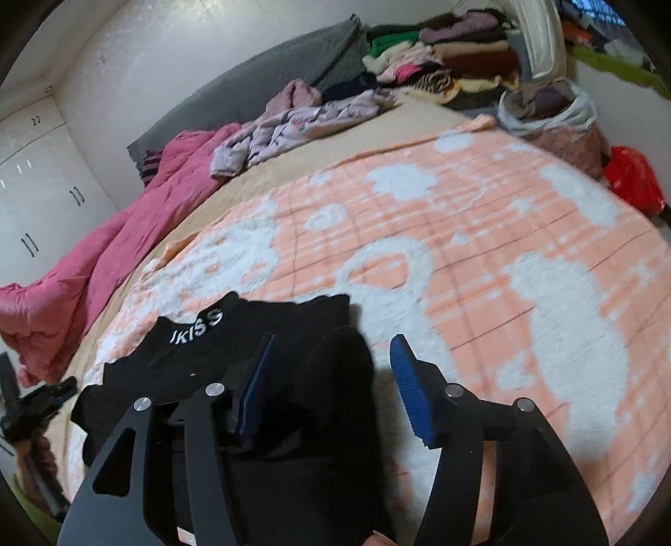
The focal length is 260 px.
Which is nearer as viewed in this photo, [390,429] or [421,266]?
[390,429]

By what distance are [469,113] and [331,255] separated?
132.4cm

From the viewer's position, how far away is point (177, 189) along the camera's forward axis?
809mm

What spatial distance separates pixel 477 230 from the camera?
9.10 inches

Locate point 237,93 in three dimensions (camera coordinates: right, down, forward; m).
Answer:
(-0.703, -1.337, 1.439)

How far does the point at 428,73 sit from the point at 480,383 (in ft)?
4.911

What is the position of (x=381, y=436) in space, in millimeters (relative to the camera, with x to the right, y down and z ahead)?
(30, 101, 137)

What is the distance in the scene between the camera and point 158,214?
755 mm

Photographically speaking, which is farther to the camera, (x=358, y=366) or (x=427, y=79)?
(x=427, y=79)

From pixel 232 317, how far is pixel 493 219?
30.2 centimetres

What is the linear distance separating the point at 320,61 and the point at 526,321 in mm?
1945

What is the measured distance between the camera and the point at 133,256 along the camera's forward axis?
27.69 inches

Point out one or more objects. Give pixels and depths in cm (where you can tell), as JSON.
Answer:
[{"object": "grey headboard", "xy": [269, 80], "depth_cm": 140.4}, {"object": "red bag", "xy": [633, 177]}]

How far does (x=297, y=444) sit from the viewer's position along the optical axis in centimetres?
12.1

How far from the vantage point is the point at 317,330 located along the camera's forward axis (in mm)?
205

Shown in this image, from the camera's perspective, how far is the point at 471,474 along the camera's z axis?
0.041 meters

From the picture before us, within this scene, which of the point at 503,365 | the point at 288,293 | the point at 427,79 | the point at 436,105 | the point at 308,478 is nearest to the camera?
the point at 308,478

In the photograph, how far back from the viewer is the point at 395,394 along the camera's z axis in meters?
0.156
